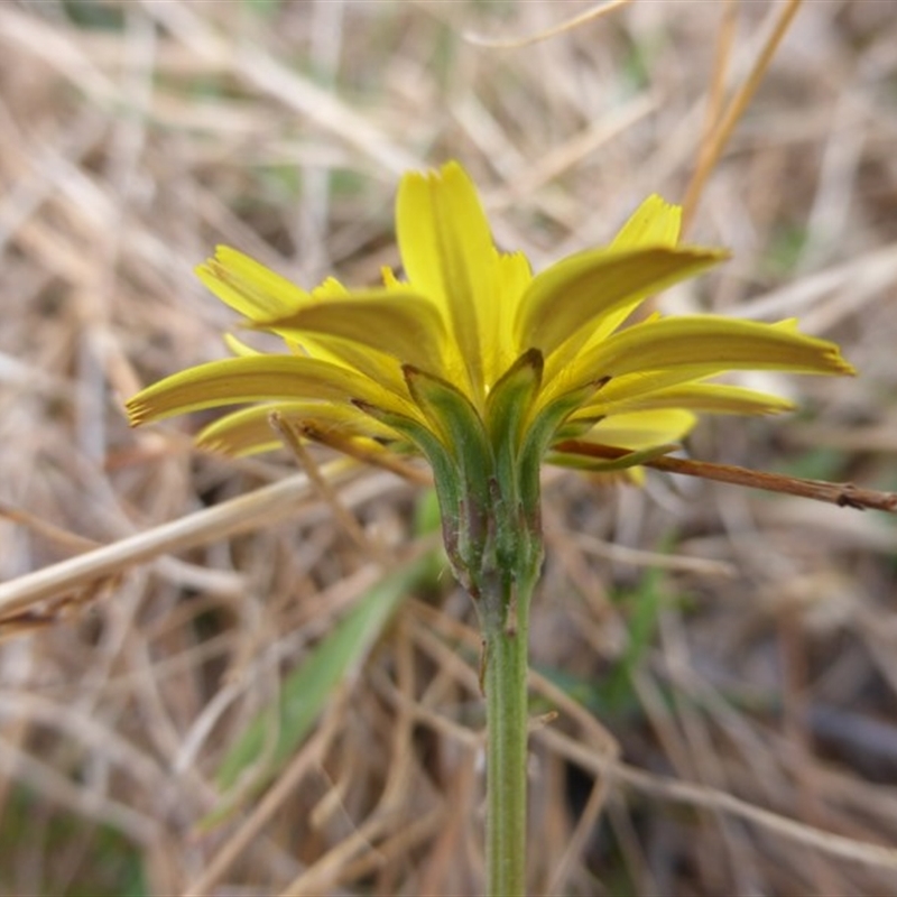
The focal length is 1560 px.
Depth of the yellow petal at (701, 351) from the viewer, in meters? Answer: 0.065 meters
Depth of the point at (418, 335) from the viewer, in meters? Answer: 0.064 meters
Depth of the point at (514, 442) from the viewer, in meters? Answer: 0.069 meters
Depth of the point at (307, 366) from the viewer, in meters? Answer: 0.067 meters
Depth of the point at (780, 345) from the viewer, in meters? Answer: 0.063 meters
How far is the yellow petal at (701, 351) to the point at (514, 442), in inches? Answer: 0.4 inches
